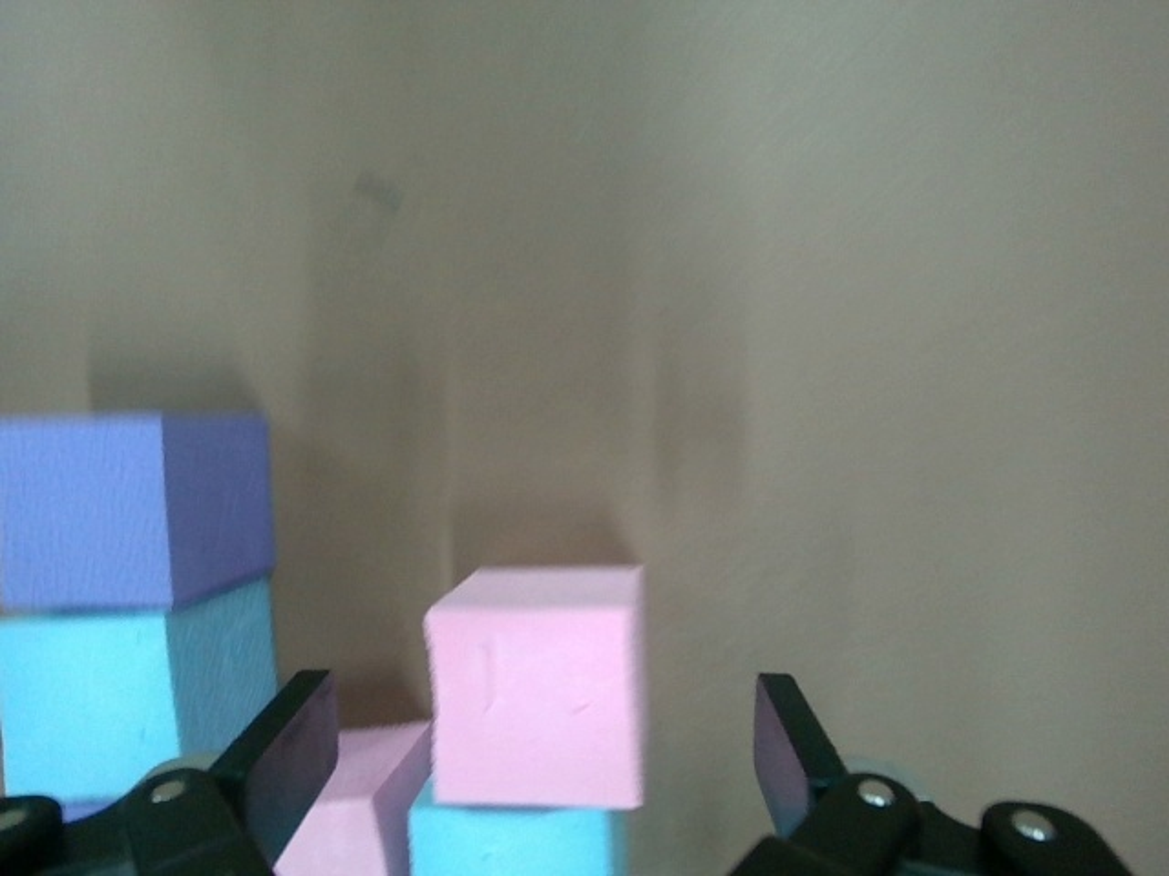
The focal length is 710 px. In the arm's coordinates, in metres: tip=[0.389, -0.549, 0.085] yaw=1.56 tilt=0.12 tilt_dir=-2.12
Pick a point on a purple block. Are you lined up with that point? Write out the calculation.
Purple block: at (128, 510)
Where the gripper would land: (567, 661)
Error right in the image ≈ -0.135 m
Error up in the image ≈ 0.044 m
Image right, in the arm's axes = (cos(yaw), sin(yaw)) = (cos(1.56), sin(1.56)) = (0.011, 1.000)
Image up, in the arm's axes = (-sin(yaw), cos(yaw)) = (-1.000, 0.011)
Move = error right * image right + error up * image up = -0.135 * (0.011, 1.000) + 0.044 * (-1.000, 0.011) = (-0.045, -0.135) m
Target = tip + move = (0.389, -0.549) + (-0.045, -0.135) = (0.344, -0.684) m
Distance to move = sqrt((-0.045)^2 + (-0.135)^2) = 0.142 m
Lined up (within 0.02 m)? 0.142 >= 0.02, so no
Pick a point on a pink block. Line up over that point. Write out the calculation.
Pink block: at (537, 667)
Where the gripper would land: (567, 661)
Error right in the image ≈ -0.009 m
Error up in the image ≈ -0.002 m
Image right, in the arm's axes = (cos(yaw), sin(yaw)) = (cos(1.56), sin(1.56)) = (0.011, 1.000)
Image up, in the arm's axes = (-sin(yaw), cos(yaw)) = (-1.000, 0.011)
Move = error right * image right + error up * image up = -0.009 * (0.011, 1.000) + (-0.002) * (-1.000, 0.011) = (0.002, -0.009) m
Target = tip + move = (0.389, -0.549) + (0.002, -0.009) = (0.391, -0.558) m
Distance to move = sqrt(0.002^2 + (-0.009)^2) = 0.009 m
Lined up to begin with (within 0.02 m)? 0.009 < 0.02, so yes
